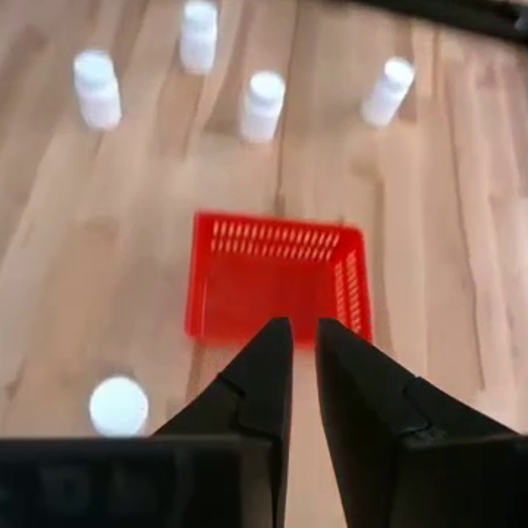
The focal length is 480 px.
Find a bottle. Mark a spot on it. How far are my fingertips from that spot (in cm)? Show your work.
Where the fingertips would meet: pixel (316, 341), depth ≈ 10.9 cm
Bottle: pixel (97, 82), depth ≈ 44.5 cm
Forward = object depth − fingertip depth = 44.5 − 10.9 = 33.6 cm
Right of the fingertips ≈ -17.2 cm
Down from the fingertips ≈ -18.4 cm
Straight-line distance = √(forward² + right² + down²) = √(33.6² + (-17.2)² + (-18.4)²) = 42.0 cm
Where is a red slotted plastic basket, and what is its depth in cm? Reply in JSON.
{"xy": [276, 269], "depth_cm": 46.2}
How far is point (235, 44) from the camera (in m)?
0.584
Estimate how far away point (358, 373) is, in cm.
7.7
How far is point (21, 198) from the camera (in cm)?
44.4
